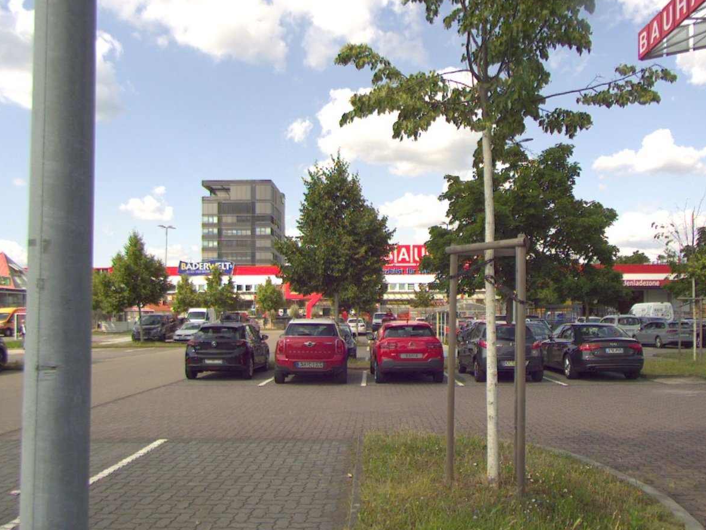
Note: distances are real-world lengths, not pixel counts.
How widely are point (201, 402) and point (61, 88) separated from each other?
30.0 ft

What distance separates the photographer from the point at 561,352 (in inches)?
610

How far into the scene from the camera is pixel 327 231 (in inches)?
756

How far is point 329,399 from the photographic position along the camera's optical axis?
1093cm

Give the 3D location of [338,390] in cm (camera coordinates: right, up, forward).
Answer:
(-31, -263, 1274)

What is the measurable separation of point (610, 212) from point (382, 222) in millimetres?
7306

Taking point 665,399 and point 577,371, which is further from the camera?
point 577,371

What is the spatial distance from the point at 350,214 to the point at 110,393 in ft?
32.9

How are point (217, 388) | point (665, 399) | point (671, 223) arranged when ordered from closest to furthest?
point (665, 399)
point (217, 388)
point (671, 223)

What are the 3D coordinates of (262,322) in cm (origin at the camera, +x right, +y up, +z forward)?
(-1117, -689, 7304)

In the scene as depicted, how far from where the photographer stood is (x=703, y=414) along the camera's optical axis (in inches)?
343

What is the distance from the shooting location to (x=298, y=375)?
15622mm

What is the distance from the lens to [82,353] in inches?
83.6

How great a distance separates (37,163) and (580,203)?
20544 millimetres

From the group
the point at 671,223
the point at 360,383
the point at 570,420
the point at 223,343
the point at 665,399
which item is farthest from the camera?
the point at 671,223

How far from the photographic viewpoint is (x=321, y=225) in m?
19.1

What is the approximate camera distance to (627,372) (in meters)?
14.9

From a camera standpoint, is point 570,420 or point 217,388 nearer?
point 570,420

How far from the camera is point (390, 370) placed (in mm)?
14667

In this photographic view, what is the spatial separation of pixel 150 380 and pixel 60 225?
13155mm

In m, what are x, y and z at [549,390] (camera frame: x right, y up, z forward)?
(4.06, -2.50, 11.94)

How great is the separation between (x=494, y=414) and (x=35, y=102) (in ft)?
27.4

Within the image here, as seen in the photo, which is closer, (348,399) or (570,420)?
(570,420)
